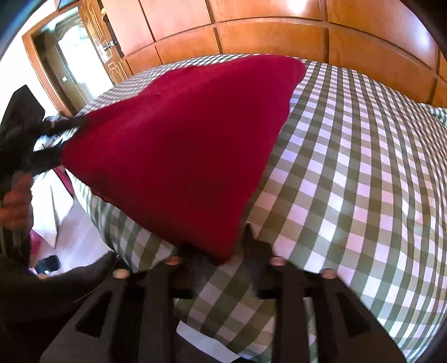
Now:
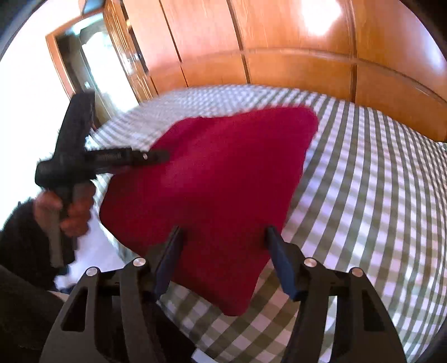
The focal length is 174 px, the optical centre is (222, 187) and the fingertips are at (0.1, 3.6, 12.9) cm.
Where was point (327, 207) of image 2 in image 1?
[320, 147]
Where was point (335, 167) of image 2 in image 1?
[323, 112]
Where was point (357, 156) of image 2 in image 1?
[344, 105]
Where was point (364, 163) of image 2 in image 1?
[353, 111]
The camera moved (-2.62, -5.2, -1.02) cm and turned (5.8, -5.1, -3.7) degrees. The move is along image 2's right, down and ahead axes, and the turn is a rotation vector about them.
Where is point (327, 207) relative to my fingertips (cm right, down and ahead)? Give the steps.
Same point in image 1: (320, 147)
Lens distortion: too large to triangulate
Depth ≈ 17.2 cm
Right of the camera ≈ 12.0 cm
Down from the camera ≈ 2.3 cm
Offset = (right, down, depth) − fingertips = (12.0, 2.3, 17.2) − (0.1, 3.6, 12.9) = (11.9, -1.3, 4.3) cm
If I closed now, would that point be between the fingertips? no
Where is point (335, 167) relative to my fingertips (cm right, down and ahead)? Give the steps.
Same point in image 1: (323, 112)
Lens distortion: too large to triangulate
Depth ≈ 20.5 cm
Right of the camera ≈ 16.0 cm
Down from the camera ≈ -2.9 cm
Offset = (right, down, depth) − fingertips = (16.0, -2.9, 20.5) − (0.1, 3.6, 12.9) = (15.9, -6.5, 7.6) cm
If I closed now, would that point be between the fingertips? no
